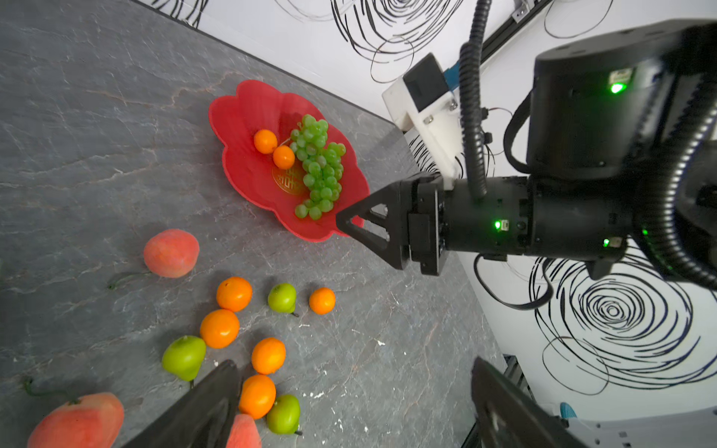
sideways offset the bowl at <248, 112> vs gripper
left: 0.150 metres
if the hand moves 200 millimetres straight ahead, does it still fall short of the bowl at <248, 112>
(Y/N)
Y
